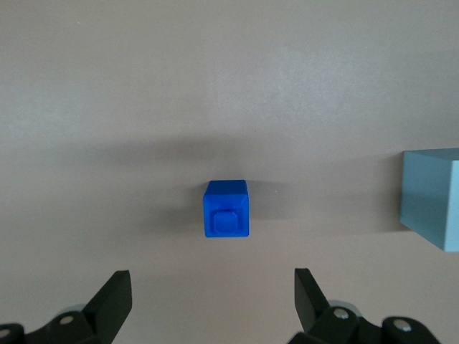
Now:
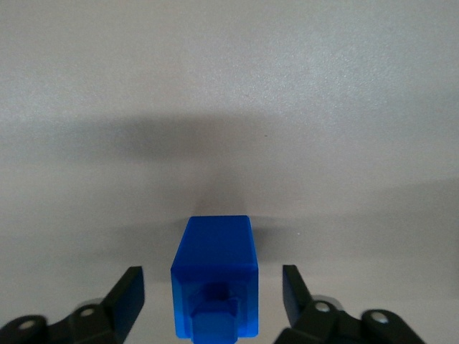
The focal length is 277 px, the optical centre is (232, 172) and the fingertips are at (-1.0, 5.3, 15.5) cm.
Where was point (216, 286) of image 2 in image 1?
[226, 204]
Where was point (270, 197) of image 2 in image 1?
[260, 169]
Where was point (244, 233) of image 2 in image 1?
[242, 186]
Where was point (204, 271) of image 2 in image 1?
[220, 197]
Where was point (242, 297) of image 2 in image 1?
[239, 213]
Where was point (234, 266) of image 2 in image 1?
[236, 195]
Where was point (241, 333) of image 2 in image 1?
[239, 232]
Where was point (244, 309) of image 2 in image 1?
[240, 219]
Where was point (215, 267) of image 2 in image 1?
[226, 195]
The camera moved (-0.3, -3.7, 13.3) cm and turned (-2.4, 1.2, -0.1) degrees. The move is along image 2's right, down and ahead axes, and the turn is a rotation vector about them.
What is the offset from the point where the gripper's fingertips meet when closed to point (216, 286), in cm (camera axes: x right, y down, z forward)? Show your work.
Same point in image 1: (226, 204)
Lens distortion: small
With the camera's turn undone = (226, 204) rotated by (2.4, -1.2, 0.1) degrees = (220, 192)
Parallax in y = 192 - 286 = -94 px
Pixels from centre = 192 - 172 = 20 px
Depth = (focal length · move down - pixels from centre · move ahead) / parallax = (277 · (-3.7) - 20 · 13.3) / (-94) = (-1024.9 - 266) / (-94) = -1290.9 / (-94) = 13.7 cm
Right of the camera = (x - centre x) · depth / focal length = (216 - 232) · 13.7 / 277 = -0.8 cm
Down from the camera = (y - centre y) · depth / focal length = (286 - 172) · 13.7 / 277 = 5.6 cm
From the fingertips = (right, down, depth) - fingertips = (-0.8, 5.6, 13.7) - (-1.0, 5.3, 15.5) = (0.2, 0.3, -1.8) cm
Between the fingers? yes
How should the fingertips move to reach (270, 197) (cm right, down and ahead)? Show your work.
Same point in image 1: (260, 169)
Lens distortion: small
With the camera's turn undone = (260, 169) rotated by (2.4, -1.2, 0.1) degrees = (254, 157)
Parallax in y = 157 - 197 = -40 px
Pixels from centre = 157 - 172 = -15 px
Depth = (focal length · move down - pixels from centre · move ahead) / parallax = (277 · (-3.7) - (-15) · 13.3) / (-40) = (-1024.9 - (-199.5)) / (-40) = -825.4 / (-40) = 20.6 cm
Right of the camera = (x - centre x) · depth / focal length = (270 - 232) · 20.6 / 277 = 2.8 cm
Down from the camera = (y - centre y) · depth / focal length = (197 - 172) · 20.6 / 277 = 1.9 cm
From the fingertips = (right, down, depth) - fingertips = (2.8, 1.9, 20.6) - (-1.0, 5.3, 15.5) = (3.8, -3.4, 5.1) cm
Between the fingers? no
